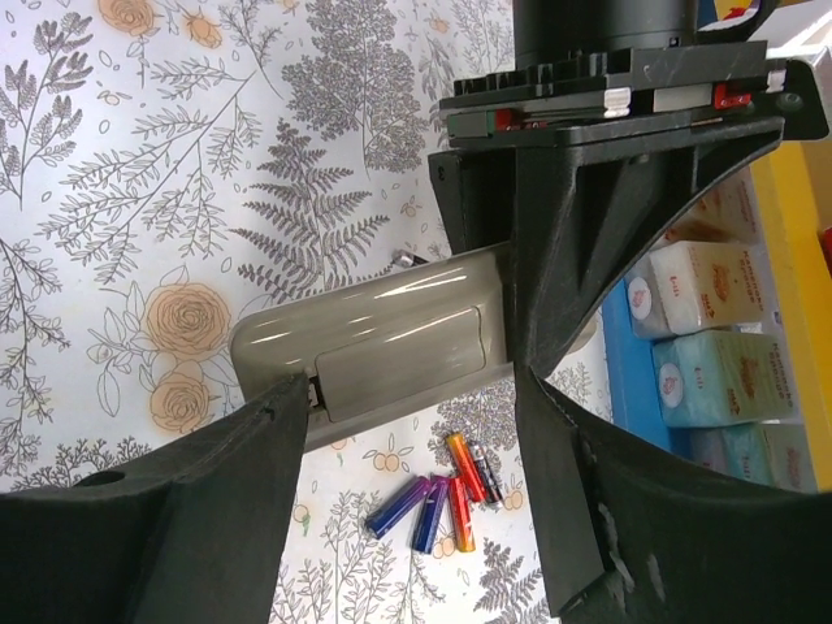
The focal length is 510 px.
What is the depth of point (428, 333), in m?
0.16
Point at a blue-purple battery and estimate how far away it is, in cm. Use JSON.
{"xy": [434, 503], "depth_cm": 29.2}
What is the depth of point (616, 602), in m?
0.07
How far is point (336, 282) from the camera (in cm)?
30.2
